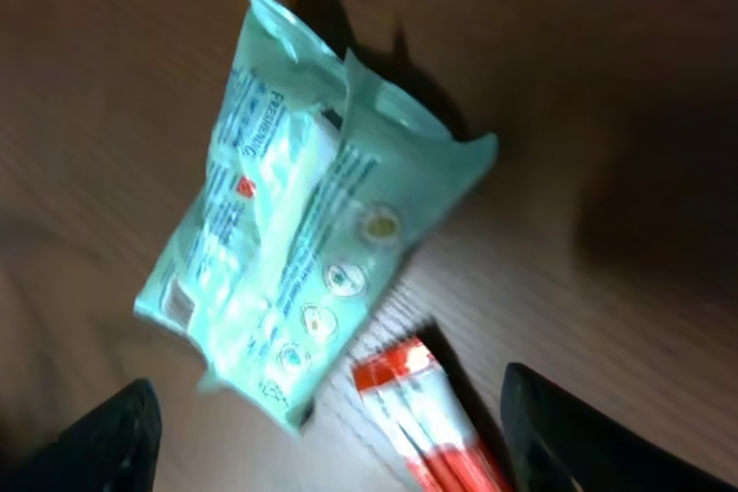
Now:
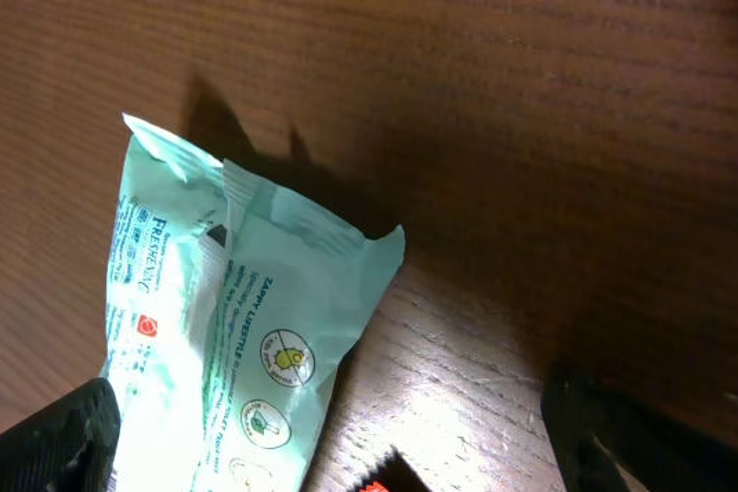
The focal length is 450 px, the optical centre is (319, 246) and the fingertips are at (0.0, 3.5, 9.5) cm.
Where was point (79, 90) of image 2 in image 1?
out of view
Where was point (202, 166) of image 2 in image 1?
[314, 51]
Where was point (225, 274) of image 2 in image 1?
[337, 151]
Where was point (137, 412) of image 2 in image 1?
[222, 258]
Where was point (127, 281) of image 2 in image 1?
[235, 144]
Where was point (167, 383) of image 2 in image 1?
[255, 238]
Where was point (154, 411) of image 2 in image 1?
[238, 259]
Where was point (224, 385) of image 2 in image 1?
[311, 244]
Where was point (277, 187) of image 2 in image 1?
[384, 82]
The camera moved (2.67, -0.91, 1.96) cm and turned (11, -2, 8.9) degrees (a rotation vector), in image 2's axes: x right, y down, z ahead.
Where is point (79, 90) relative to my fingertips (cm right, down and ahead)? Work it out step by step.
Same point in image 1: out of view, so can't triangulate
Estimated depth ≈ 15.4 cm
Right of the camera = (x - centre x) × depth / focal length = (79 - 319) × 15.4 / 450 = -8.2 cm
Down from the camera = (y - centre y) × depth / focal length = (90 - 246) × 15.4 / 450 = -5.3 cm
Offset = (right, down, depth) - fingertips = (-8.2, -5.3, 15.4) - (0.0, 3.5, 9.5) = (-8.2, -8.8, 5.9) cm
Is that point where the fingertips would close? no
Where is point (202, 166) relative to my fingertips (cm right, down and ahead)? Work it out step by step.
Same point in image 1: (314, 51)
Lens distortion: small
Corrected for the turn = (314, 51) rotated by (-11, 2, -8.9) degrees = (308, 148)
Shift in x = 308 - 202 = 106 px
Pixels from centre = 308 - 319 = -11 px
Depth = (focal length × move right - pixels from centre × move ahead) / shift = (450 × 2.67 - (-11) × 1.96) / 106 = (1201.5 - (-21.56)) / 106 = 1223.06 / 106 = 11.5 cm
Right of the camera = (x - centre x) × depth / focal length = (202 - 319) × 11.5 / 450 = -3.0 cm
Down from the camera = (y - centre y) × depth / focal length = (166 - 246) × 11.5 / 450 = -2.0 cm
Offset = (right, down, depth) - fingertips = (-3.0, -2.0, 11.5) - (0.0, 3.5, 9.5) = (-3.0, -5.5, 2.0) cm
Is that point where the fingertips would close? no
